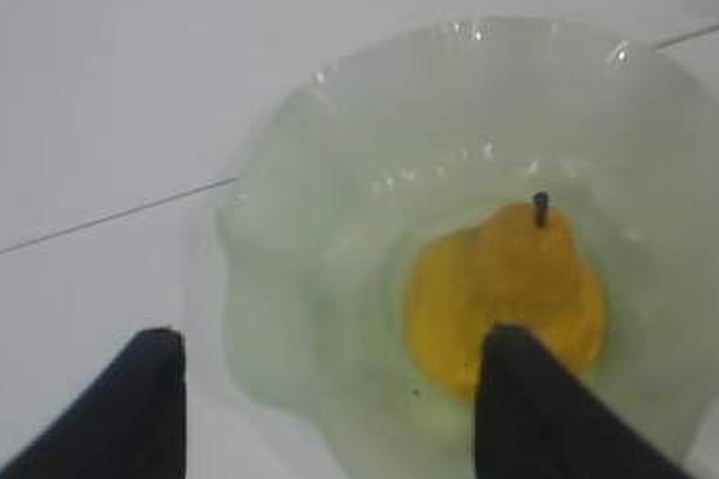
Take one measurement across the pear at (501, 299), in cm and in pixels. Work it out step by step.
Actual size ~ 7.4 cm
Edges: (403, 323), (596, 276)
Size in the image = sqrt((596 - 403)**2 + (323 - 276)**2) = 199 px
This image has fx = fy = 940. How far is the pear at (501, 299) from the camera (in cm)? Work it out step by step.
Depth = focal length * actual size / size in the image = 940 * 7.4 / 199 = 35.0 cm
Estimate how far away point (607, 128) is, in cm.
41.3
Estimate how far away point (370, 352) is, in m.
0.398
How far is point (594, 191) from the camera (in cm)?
41.9
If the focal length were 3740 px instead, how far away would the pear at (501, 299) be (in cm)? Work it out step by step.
Depth = focal length * actual size / size in the image = 3740 * 7.4 / 199 = 139.1 cm
